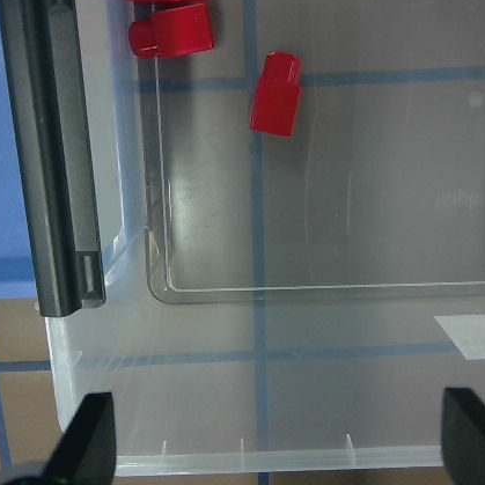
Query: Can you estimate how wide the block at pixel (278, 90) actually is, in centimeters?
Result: 3.2
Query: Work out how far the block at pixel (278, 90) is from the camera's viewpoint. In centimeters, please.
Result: 37.4
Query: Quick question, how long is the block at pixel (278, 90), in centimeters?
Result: 5.8
